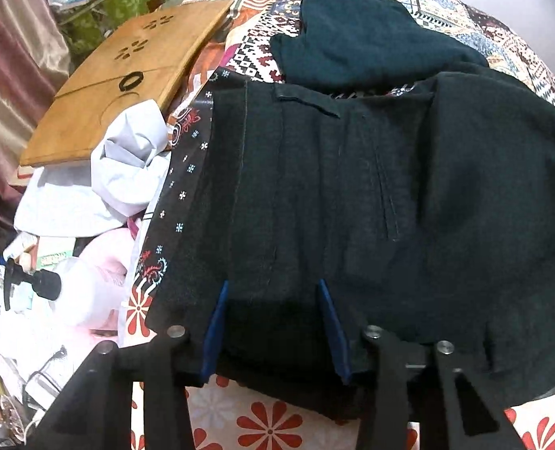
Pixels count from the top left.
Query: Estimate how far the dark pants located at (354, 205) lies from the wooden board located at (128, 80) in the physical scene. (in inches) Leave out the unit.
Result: 15.1
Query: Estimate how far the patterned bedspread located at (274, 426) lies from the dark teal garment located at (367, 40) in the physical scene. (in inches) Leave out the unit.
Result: 14.8
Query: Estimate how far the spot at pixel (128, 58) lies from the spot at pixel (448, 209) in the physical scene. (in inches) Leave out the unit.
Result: 20.3
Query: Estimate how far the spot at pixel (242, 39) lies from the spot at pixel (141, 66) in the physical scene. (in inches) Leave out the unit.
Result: 7.9
